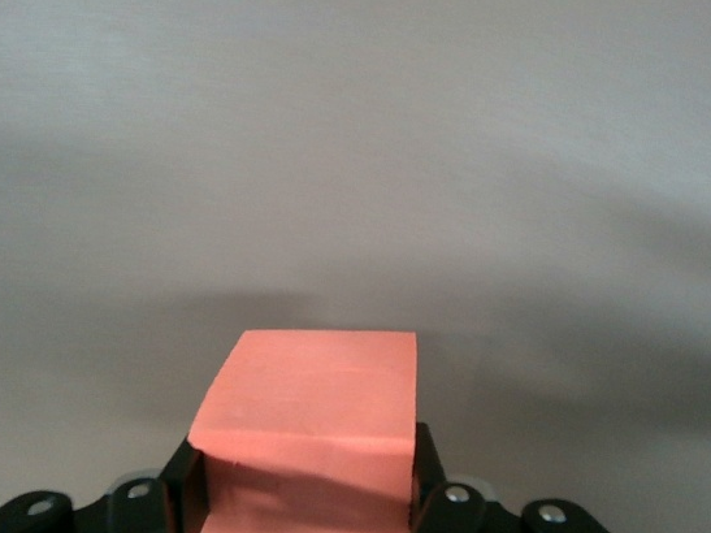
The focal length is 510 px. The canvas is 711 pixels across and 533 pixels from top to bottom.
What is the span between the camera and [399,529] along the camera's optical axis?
0.437 feet

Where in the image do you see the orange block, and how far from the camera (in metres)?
[320,414], 0.134 metres

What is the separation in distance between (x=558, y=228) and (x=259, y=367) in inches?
6.64

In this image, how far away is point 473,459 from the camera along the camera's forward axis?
0.273 metres

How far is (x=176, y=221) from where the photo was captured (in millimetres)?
238

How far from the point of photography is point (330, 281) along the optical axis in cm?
24.9

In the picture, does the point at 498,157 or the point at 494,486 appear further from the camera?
the point at 494,486

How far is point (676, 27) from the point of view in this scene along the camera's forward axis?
0.236 metres

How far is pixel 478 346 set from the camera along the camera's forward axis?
0.261 metres

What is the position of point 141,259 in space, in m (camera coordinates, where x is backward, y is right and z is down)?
(-0.240, -0.104, -0.003)

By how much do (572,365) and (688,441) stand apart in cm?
8.4

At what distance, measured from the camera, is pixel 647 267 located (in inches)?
10.17

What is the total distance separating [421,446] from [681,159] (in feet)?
0.674

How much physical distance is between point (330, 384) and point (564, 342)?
16.4 centimetres

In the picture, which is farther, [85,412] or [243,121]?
[85,412]

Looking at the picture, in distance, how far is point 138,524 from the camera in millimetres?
98

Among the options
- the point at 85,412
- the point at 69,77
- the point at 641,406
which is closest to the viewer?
the point at 69,77

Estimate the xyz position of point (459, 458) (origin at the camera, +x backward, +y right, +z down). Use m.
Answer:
(-0.272, 0.056, 0.104)
